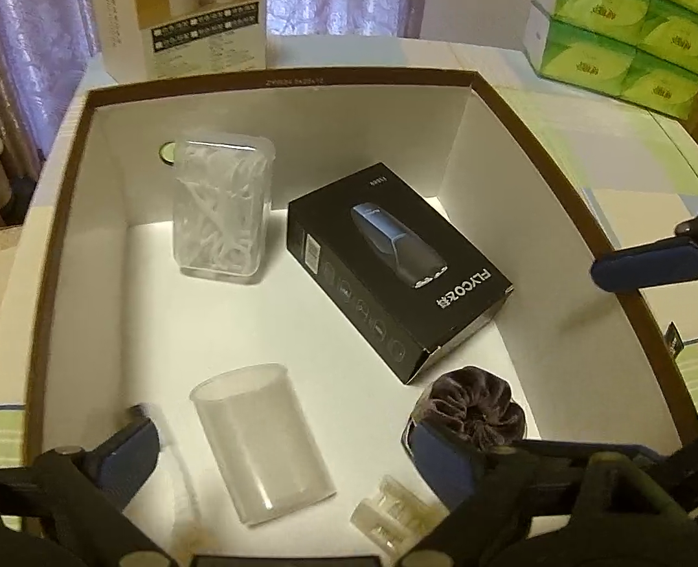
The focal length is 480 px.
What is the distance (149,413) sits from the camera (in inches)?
9.56

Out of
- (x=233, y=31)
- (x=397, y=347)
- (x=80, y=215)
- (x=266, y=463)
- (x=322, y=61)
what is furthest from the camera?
(x=322, y=61)

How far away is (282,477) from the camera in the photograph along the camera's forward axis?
233mm

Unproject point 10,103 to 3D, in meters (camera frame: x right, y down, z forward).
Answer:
(-1.015, -0.576, 1.134)

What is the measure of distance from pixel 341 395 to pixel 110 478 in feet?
0.585

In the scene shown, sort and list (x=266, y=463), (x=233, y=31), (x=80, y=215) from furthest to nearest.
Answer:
(x=233, y=31) > (x=266, y=463) > (x=80, y=215)

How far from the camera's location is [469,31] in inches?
43.12

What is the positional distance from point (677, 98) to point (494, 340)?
0.547 metres

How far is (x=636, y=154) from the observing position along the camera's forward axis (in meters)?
0.486

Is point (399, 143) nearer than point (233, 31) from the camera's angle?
Yes

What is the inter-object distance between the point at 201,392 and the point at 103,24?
38.1 cm

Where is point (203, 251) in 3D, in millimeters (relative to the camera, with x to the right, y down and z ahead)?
(-89, -20, 288)

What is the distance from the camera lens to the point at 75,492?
2.84 inches

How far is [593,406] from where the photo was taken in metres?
0.218

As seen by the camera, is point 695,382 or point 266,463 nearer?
point 266,463

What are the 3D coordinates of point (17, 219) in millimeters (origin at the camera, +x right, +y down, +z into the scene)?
(-1040, -219, 1256)

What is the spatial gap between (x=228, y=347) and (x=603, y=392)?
210mm

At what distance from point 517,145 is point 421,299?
0.352 feet

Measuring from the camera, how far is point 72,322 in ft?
0.580

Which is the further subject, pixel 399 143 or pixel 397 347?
pixel 399 143

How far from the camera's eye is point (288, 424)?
251 mm

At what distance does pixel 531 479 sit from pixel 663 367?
131 mm

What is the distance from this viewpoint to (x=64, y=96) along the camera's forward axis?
1.243 metres
